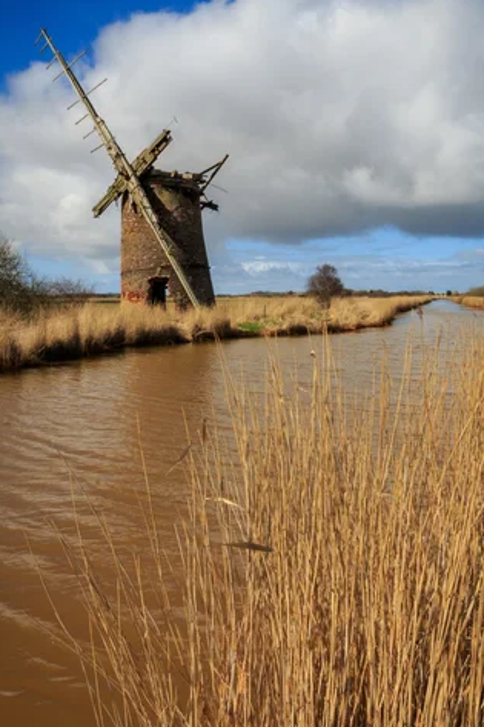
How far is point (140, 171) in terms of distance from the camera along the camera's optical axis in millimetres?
19020

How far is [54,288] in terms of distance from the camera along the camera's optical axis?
1935 centimetres

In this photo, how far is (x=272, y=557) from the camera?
6.11 feet

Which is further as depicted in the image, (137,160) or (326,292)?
(326,292)

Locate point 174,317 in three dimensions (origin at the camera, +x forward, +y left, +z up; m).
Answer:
(18.77, 2.05, 1.40)

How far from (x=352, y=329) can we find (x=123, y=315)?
984cm

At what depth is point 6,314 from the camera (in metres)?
15.3

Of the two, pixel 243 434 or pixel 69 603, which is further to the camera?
pixel 69 603

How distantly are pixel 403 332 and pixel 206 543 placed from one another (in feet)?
72.1

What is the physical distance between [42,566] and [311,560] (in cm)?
233

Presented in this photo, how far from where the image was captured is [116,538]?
3.95 meters

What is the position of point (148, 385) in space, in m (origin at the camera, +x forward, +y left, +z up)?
(10.38, 1.57, -0.36)

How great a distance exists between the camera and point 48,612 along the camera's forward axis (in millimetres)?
3108

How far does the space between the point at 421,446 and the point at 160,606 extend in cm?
167

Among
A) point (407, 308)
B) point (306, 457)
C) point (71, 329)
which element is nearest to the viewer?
point (306, 457)

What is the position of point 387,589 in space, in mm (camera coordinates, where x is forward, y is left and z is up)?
(1723, -400, -620)

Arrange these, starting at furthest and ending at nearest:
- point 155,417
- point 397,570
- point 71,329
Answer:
point 71,329 > point 155,417 > point 397,570

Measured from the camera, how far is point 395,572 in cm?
170

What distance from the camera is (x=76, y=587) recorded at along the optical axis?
3.35 meters

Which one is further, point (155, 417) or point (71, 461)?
point (155, 417)

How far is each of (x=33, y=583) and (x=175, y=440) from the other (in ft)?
10.5

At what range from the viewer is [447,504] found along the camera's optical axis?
205cm

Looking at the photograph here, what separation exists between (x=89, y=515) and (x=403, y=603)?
3.23 metres
